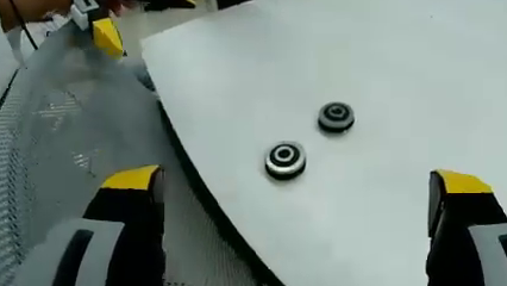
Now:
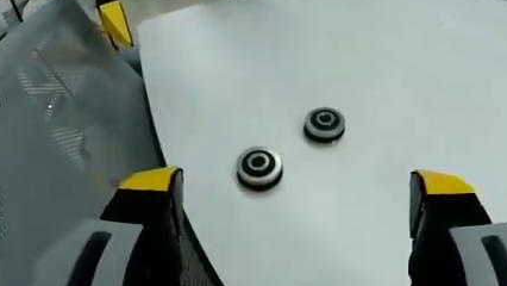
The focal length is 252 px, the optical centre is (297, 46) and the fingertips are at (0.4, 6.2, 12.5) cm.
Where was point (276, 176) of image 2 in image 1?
[301, 166]
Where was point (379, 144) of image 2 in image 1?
[386, 131]
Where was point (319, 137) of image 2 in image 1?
[332, 128]
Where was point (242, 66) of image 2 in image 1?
[251, 71]
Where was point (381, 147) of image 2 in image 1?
[389, 133]
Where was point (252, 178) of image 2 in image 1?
[279, 168]
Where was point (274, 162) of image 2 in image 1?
[298, 153]
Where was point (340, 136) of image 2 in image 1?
[351, 126]
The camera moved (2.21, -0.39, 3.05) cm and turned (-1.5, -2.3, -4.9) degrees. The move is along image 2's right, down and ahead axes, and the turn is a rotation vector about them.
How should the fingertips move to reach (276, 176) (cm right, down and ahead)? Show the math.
In image 1: (301, 166)
Lens distortion: too large to triangulate
Depth by eye ~ 20.1 cm
Right of the camera ~ -1.9 cm
Down from the camera ~ 11.6 cm
From the fingertips = (right, down, depth) - fingertips = (-1.9, 11.6, 20.1) - (0.4, 6.2, 12.5) = (-2.3, 5.4, 7.6) cm
Between the fingers? no
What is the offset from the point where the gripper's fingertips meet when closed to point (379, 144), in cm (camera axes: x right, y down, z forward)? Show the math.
In image 1: (386, 131)
Lens distortion: too large to triangulate
Depth by eye ~ 24.4 cm
Right of the camera ~ 8.7 cm
Down from the camera ~ 10.5 cm
From the fingertips = (right, down, depth) - fingertips = (8.7, 10.5, 24.4) - (0.4, 6.2, 12.5) = (8.3, 4.3, 11.9) cm
Between the fingers? no
